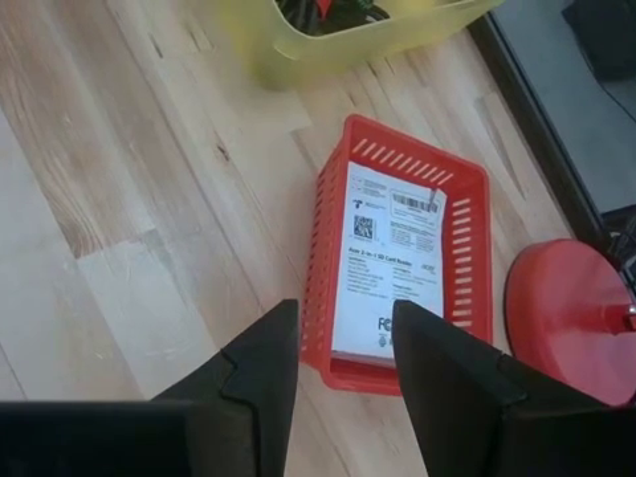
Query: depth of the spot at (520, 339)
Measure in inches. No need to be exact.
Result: roughly 13 in
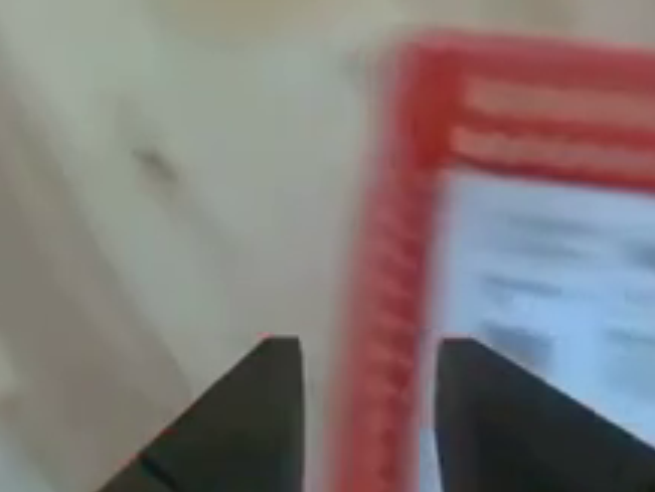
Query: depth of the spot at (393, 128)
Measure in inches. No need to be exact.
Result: roughly 8 in
